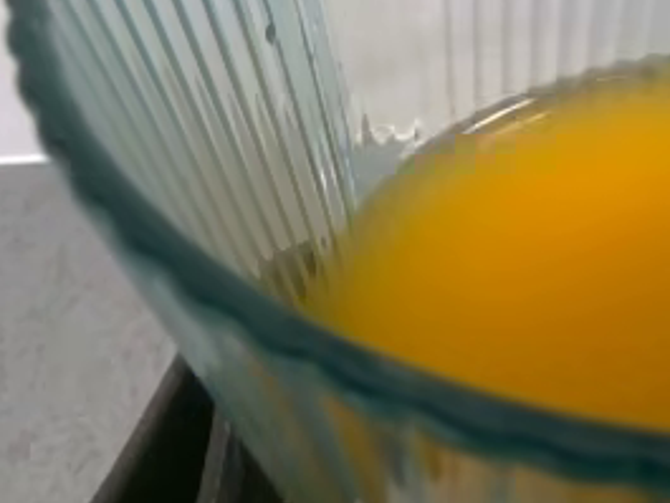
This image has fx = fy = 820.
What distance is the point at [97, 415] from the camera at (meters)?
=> about 0.419 m
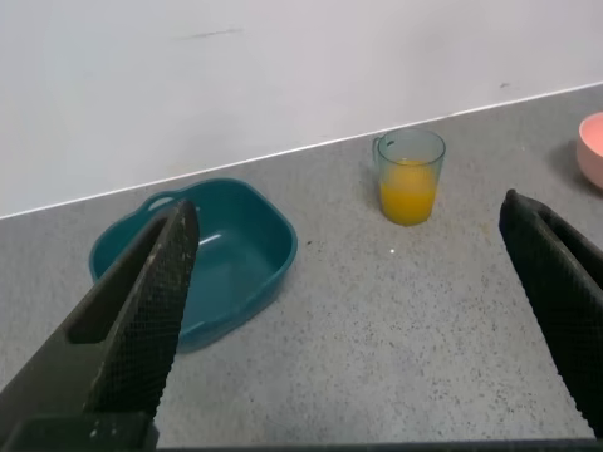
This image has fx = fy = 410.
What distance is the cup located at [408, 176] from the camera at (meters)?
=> about 0.488 m
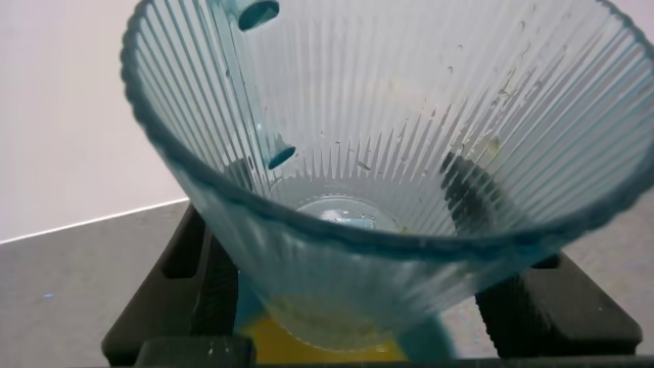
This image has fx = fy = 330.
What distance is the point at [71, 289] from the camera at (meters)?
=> about 0.419 m
